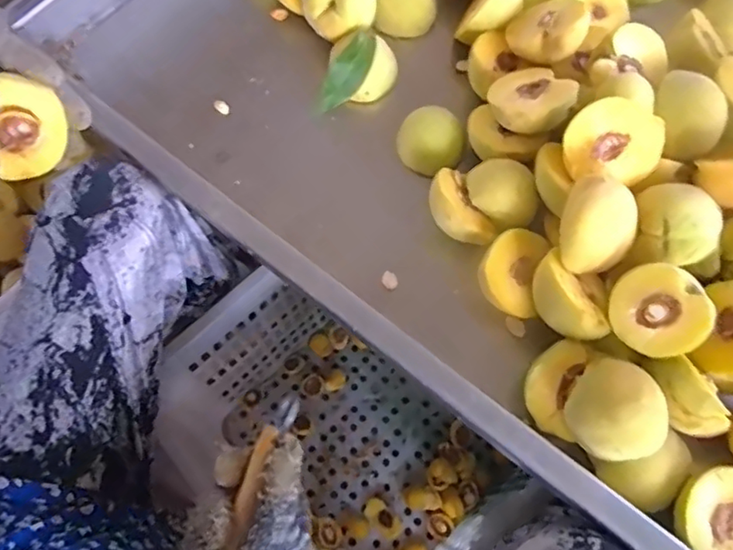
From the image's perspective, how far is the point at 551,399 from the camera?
410mm

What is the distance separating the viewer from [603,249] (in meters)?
0.40

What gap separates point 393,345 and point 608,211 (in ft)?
0.56

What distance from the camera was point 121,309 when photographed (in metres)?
0.45

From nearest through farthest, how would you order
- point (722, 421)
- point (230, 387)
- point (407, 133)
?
point (722, 421) → point (407, 133) → point (230, 387)

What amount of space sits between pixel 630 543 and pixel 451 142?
12.59 inches

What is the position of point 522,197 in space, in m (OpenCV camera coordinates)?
(0.119, -0.059, 0.451)

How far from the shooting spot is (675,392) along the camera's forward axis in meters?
0.39

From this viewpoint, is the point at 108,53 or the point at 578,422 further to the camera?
the point at 108,53

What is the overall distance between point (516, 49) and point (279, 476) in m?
0.38

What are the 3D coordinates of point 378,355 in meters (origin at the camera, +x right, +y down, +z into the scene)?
(0.017, 0.115, 0.848)

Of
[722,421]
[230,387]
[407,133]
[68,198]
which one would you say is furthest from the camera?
[230,387]

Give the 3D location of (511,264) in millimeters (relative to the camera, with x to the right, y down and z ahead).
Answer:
(105, -8, 433)

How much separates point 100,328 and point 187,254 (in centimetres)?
11.4

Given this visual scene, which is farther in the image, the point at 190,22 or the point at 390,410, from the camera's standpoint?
the point at 390,410

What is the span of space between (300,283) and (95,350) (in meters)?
0.17

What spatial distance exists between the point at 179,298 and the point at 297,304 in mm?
213

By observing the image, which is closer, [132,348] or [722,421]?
[722,421]

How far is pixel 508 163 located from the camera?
1.513 feet

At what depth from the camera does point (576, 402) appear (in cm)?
38.7

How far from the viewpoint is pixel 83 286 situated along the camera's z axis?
0.44 m

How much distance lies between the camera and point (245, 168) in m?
0.52

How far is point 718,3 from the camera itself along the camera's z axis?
0.56 meters
